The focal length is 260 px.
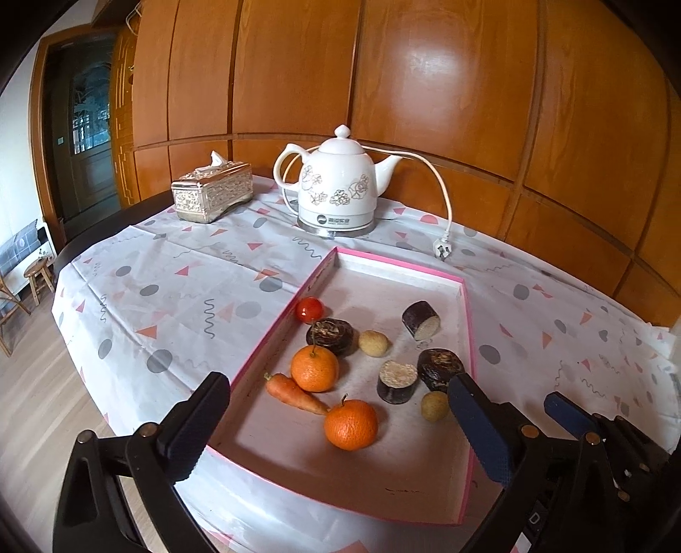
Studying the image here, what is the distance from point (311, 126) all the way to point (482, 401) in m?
0.644

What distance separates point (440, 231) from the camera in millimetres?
499

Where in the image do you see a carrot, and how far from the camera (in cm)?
(294,394), 19.3 cm

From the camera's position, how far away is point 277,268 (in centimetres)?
36.3

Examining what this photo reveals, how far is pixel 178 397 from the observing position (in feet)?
0.626

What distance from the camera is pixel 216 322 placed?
273 millimetres

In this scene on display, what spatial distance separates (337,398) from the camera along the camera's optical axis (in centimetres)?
21.1

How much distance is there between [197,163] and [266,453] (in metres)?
0.913

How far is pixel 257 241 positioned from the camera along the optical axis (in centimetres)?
42.6

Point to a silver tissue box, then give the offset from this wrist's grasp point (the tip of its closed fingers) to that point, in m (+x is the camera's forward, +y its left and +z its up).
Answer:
(213,192), offset (0.336, 0.257, 0.251)

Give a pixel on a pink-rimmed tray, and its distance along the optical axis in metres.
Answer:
[464,321], 0.276 metres

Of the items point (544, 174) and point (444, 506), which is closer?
point (444, 506)

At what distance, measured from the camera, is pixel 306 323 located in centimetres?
27.6

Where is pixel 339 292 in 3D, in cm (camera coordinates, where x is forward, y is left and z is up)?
(32.7, -0.2, 0.4)

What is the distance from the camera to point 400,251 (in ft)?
1.319

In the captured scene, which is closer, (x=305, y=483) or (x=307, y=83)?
(x=305, y=483)

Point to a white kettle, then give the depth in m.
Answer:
[336, 187], 0.405 m

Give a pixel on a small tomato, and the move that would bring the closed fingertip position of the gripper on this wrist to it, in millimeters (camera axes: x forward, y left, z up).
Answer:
(310, 309), offset (138, 28, 21)

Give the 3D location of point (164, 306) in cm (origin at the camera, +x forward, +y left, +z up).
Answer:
(28.3, 22.3, -1.2)

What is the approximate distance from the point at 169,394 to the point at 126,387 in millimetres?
58
